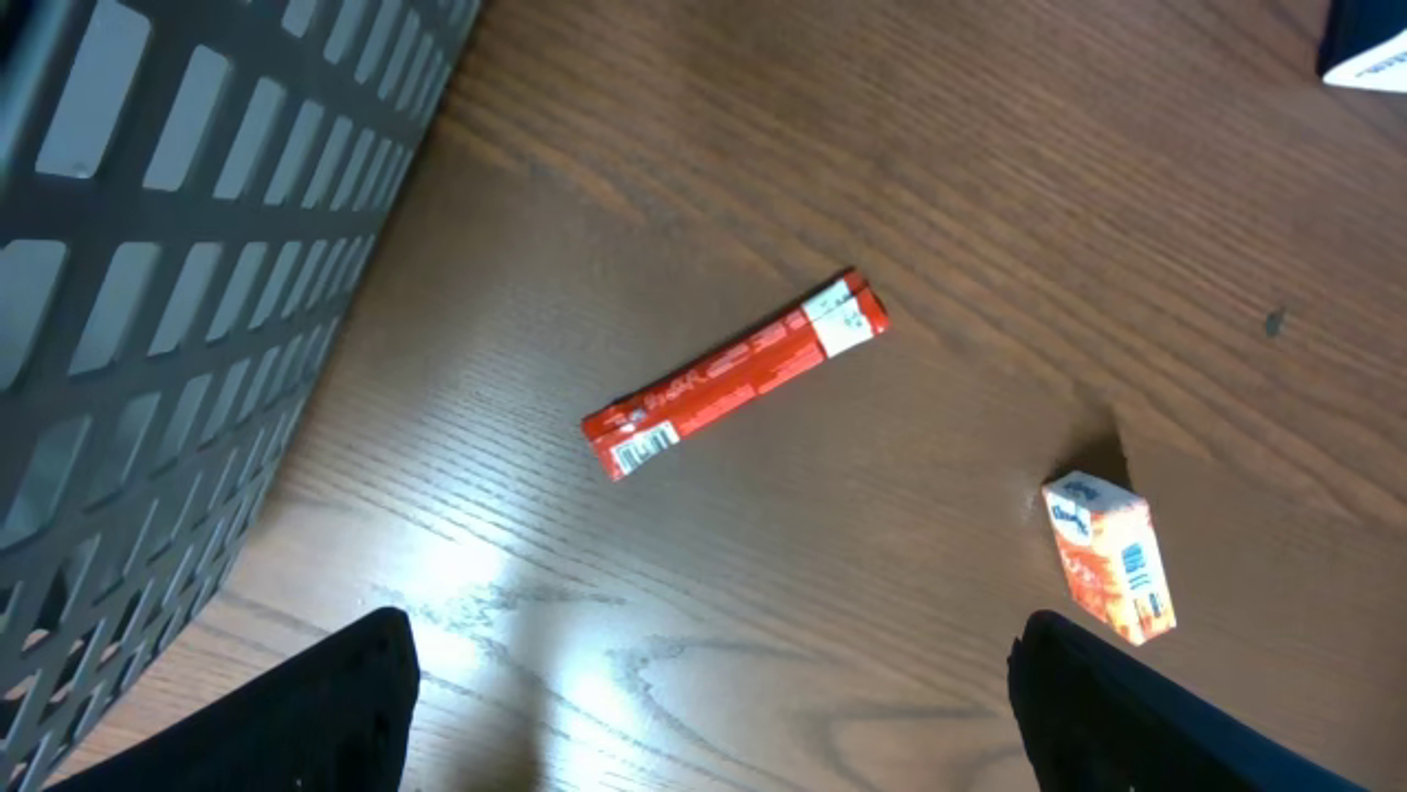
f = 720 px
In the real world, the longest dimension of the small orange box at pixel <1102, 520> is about 86 millimeters.
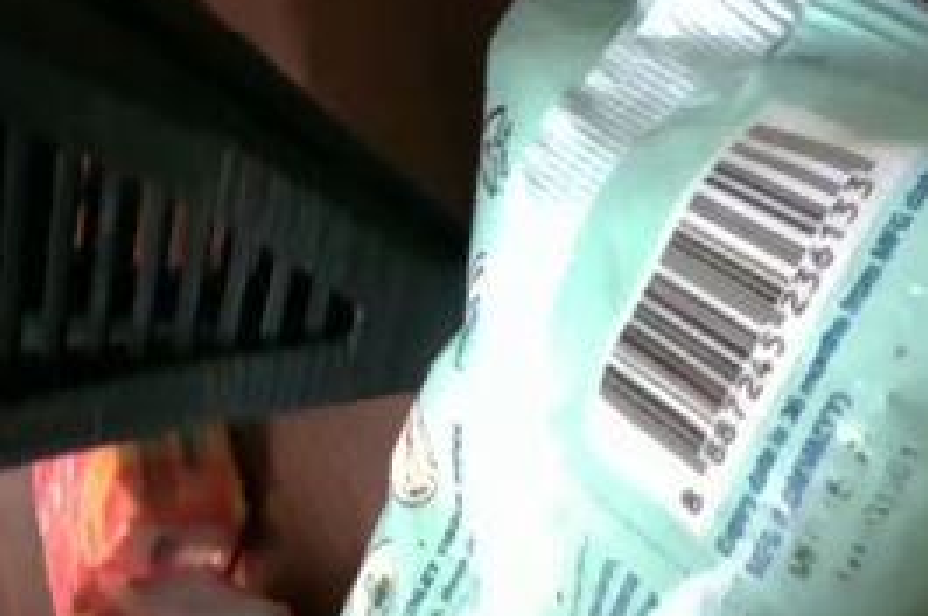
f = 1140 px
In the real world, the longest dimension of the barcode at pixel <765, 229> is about 27 millimeters.
